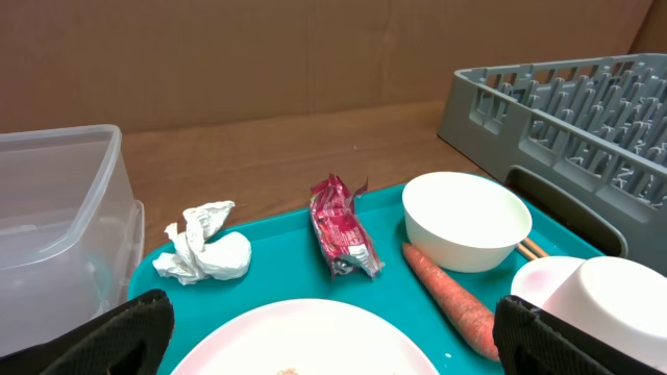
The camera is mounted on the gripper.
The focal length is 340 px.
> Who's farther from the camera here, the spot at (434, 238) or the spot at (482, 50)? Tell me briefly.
the spot at (482, 50)
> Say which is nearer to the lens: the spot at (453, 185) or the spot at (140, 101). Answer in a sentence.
The spot at (453, 185) is in front.
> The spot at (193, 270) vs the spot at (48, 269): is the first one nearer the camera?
nope
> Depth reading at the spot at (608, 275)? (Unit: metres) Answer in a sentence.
Its depth is about 0.210 meters.
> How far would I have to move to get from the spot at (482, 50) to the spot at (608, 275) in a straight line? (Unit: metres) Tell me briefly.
Approximately 0.597 meters.
